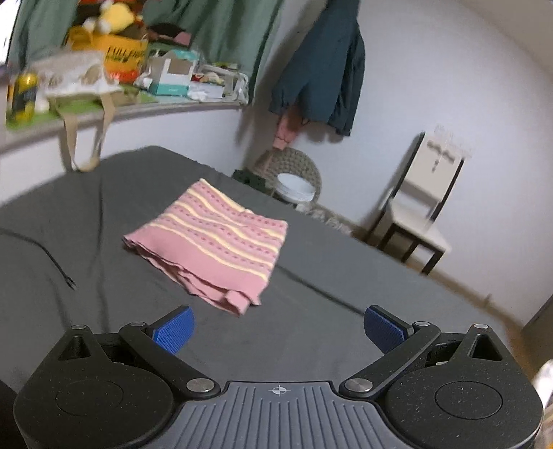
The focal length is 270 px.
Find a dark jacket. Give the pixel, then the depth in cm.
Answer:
(323, 65), 114.5 cm

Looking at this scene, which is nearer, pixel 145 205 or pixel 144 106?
pixel 145 205

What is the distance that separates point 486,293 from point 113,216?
252.9 centimetres

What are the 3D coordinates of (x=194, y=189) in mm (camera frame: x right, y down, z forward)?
(-181, -80, 579)

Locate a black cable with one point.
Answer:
[53, 261]

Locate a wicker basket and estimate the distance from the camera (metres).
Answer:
(302, 163), 1.771 metres

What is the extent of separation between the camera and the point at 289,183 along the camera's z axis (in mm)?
1564

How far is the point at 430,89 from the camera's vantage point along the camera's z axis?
1385 millimetres

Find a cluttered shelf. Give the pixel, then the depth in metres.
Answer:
(109, 83), 0.586 metres

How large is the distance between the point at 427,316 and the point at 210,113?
1110mm

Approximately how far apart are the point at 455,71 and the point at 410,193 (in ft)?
3.054

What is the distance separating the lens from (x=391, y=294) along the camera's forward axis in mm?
598

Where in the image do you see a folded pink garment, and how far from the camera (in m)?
(210, 242), 0.477 m

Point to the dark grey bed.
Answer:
(315,317)

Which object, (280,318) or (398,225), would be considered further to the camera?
(398,225)

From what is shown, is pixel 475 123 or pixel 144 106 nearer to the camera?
pixel 144 106

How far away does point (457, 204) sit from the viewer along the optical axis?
1597 mm

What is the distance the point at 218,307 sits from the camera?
1.321 ft

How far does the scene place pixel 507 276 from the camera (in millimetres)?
1625

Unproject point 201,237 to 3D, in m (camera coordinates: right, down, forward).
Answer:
(-0.136, 0.022, 0.478)

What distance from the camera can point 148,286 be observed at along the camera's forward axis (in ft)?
1.255

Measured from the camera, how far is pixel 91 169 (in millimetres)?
573

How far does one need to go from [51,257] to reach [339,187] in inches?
67.58
